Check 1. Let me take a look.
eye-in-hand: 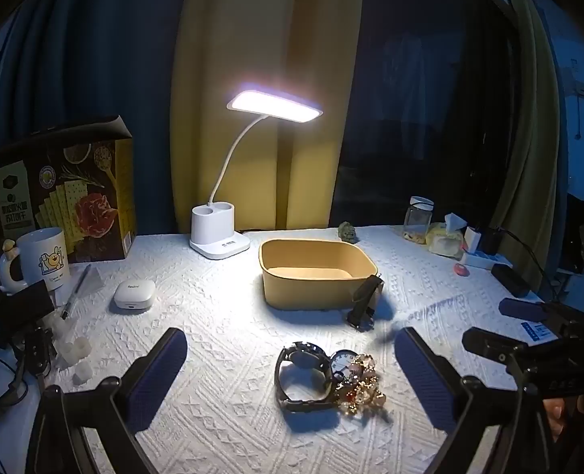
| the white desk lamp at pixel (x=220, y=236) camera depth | 18.3 inches |
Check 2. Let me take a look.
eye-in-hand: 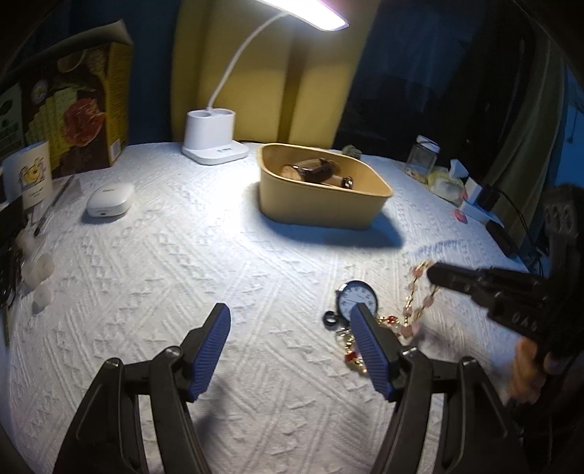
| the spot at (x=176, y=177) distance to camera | 10.9 inches |
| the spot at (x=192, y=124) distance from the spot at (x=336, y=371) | 15.0 inches |
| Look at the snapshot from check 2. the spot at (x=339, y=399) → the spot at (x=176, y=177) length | 12.6 inches |
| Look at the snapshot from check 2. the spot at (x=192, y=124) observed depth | 11.8 inches |
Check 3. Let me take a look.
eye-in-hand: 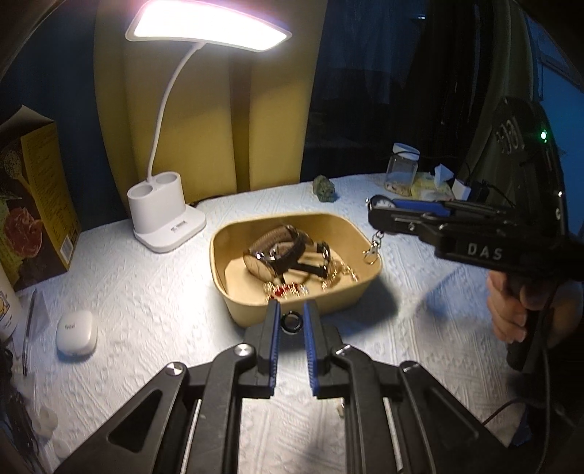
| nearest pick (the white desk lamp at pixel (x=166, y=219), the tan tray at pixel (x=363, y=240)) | the tan tray |
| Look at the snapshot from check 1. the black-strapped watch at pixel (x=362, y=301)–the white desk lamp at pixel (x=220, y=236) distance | 11.7 inches |
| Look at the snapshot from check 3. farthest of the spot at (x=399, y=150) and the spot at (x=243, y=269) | the spot at (x=399, y=150) |
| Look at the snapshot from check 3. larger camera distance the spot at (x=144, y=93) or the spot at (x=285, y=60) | the spot at (x=285, y=60) |
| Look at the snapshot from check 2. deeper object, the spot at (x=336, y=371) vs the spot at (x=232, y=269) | the spot at (x=232, y=269) |
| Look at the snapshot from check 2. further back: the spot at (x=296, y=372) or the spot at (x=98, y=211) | the spot at (x=98, y=211) |
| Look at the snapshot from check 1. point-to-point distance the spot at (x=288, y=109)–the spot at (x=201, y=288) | 11.3 inches |
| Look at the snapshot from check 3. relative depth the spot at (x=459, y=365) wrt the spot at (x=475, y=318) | -1.9 inches |
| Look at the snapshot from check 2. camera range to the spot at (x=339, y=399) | 4.9 inches |
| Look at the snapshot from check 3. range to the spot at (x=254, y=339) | 3.5 inches |
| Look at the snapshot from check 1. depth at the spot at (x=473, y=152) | 35.4 inches |
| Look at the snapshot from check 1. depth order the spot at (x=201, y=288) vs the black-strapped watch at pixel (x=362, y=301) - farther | the spot at (x=201, y=288) |
